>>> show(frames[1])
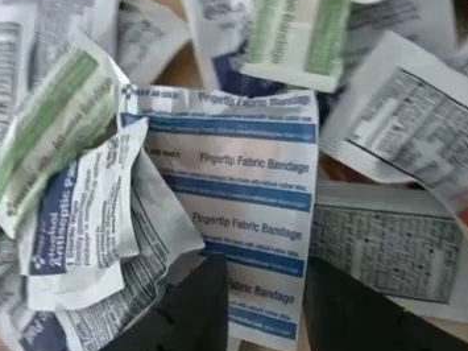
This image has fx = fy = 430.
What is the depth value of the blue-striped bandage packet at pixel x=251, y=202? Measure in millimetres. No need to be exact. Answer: 97
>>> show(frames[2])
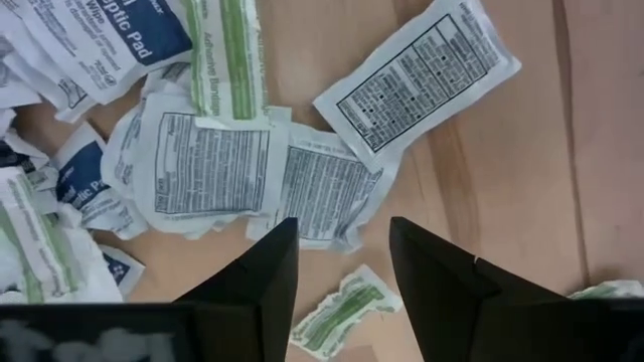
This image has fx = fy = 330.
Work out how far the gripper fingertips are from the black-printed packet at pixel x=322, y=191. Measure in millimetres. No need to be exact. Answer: 21
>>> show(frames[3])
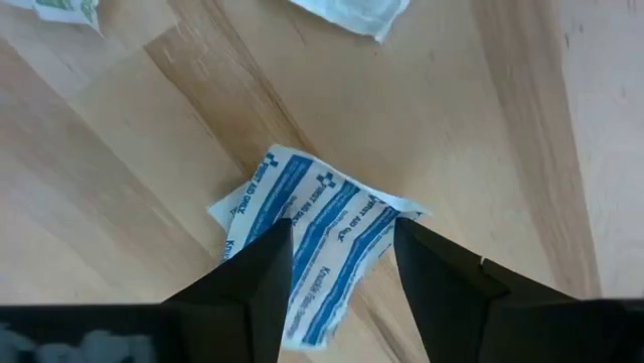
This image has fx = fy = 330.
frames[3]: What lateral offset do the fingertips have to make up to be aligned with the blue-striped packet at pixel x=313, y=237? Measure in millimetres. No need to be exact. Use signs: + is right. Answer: -12
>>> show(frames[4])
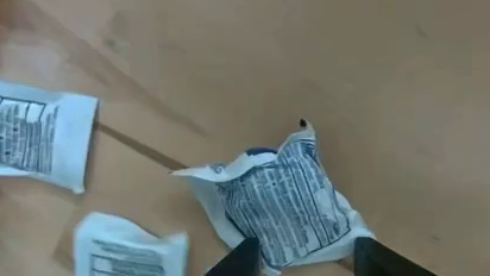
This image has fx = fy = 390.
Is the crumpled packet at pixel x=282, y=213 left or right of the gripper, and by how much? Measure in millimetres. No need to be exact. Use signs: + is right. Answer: -9
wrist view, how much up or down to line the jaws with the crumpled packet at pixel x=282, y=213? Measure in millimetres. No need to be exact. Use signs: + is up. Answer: +13
